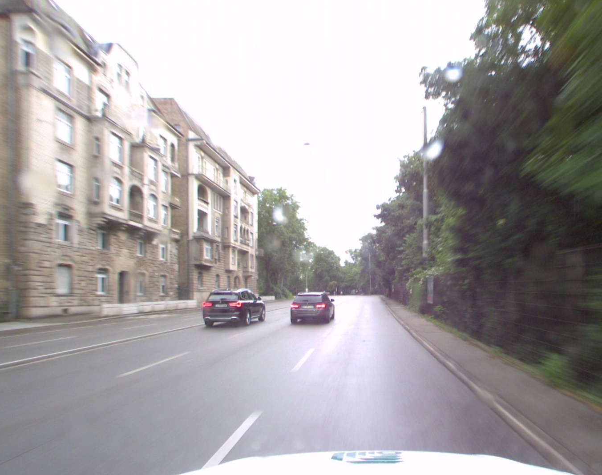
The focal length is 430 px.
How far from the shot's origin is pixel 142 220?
3864cm

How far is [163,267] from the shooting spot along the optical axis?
4334 cm

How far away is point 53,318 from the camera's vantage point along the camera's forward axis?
29.1m

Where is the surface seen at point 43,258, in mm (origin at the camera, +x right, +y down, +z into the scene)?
(-15363, 1498, 28918)

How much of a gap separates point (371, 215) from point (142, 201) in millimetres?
20184

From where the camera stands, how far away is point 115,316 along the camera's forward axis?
30.6m

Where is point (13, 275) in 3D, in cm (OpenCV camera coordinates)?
(-1648, 240, 2786)

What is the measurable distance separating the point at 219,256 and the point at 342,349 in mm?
49129

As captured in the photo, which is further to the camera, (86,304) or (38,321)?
(86,304)

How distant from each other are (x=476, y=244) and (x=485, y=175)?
1673 millimetres

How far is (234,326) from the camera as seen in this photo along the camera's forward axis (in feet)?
60.9

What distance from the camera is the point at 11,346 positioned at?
1433 centimetres

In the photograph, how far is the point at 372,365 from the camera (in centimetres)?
836

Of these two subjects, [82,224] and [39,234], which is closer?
[39,234]

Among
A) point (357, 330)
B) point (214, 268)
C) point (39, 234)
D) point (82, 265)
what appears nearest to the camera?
point (357, 330)

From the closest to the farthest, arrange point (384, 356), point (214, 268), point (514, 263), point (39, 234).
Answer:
point (514, 263)
point (384, 356)
point (39, 234)
point (214, 268)

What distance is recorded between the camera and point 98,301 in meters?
33.6

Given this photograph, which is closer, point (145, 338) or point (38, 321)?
point (145, 338)

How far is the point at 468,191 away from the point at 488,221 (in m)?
0.74

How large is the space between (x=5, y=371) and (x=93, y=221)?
26.2 meters

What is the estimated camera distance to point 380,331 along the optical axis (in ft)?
49.2

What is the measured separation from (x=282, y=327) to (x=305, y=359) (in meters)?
9.36

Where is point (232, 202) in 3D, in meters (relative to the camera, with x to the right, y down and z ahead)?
(-8.68, -4.37, 61.67)
